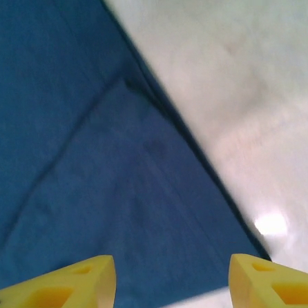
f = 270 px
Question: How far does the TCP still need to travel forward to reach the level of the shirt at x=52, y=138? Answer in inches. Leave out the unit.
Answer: 3.0

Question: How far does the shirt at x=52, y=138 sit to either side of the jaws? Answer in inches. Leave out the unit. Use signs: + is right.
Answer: -2.6

